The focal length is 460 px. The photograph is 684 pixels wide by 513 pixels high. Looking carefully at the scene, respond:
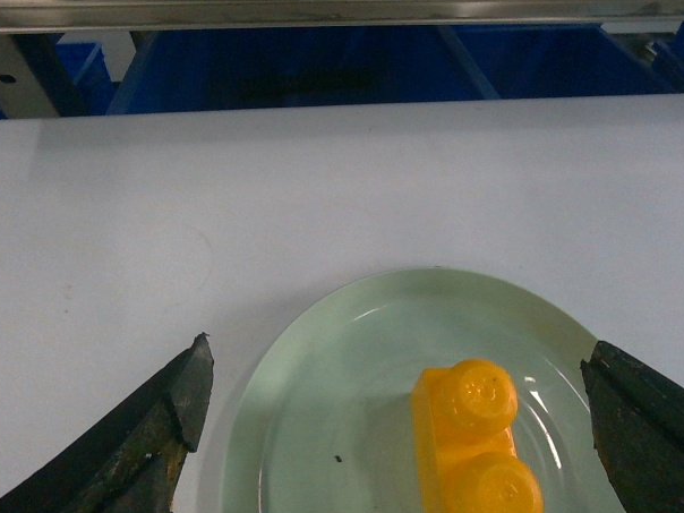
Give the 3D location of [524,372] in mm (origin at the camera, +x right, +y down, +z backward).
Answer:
(86, 54, -211)

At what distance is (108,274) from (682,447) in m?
0.246

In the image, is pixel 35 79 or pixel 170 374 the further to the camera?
pixel 35 79

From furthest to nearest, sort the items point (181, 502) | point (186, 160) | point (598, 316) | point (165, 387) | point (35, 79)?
1. point (35, 79)
2. point (186, 160)
3. point (598, 316)
4. point (181, 502)
5. point (165, 387)

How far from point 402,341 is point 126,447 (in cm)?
15.9

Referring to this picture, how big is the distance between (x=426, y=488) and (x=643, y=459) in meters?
0.098

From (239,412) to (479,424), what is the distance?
0.098 meters

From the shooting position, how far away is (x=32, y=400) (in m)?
0.202

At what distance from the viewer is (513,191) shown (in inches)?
11.34

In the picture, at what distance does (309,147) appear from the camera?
0.304 metres

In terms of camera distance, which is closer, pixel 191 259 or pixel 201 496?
pixel 201 496

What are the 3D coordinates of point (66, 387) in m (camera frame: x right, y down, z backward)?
(-0.122, 0.059, -0.205)

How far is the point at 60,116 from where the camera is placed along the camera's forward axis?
38.2 cm

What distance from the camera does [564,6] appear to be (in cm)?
25.5

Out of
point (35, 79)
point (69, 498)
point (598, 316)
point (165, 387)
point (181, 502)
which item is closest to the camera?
point (69, 498)

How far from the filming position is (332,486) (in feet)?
0.590

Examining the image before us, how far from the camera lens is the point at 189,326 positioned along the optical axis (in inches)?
8.82

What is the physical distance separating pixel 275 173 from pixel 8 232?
0.150 m

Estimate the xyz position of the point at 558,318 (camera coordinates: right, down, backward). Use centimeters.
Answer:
(10.5, 3.0, -21.8)

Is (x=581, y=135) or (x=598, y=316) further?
(x=581, y=135)

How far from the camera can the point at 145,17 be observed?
0.234 meters

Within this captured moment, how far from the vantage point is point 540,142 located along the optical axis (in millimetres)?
318

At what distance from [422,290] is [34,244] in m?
0.209
